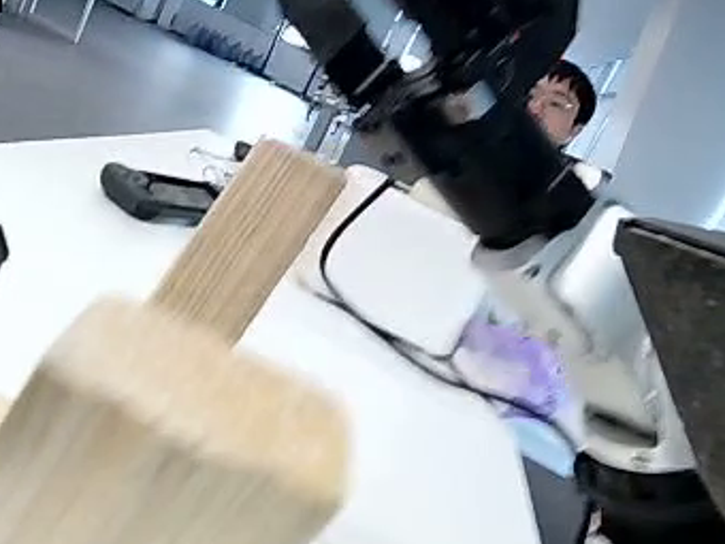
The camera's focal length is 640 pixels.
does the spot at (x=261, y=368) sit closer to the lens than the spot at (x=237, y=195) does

Yes.

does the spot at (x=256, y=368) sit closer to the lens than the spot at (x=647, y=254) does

No.

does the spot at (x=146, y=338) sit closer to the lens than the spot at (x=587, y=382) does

Yes.

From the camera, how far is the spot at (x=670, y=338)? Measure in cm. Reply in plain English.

The depth is 8.9 centimetres.

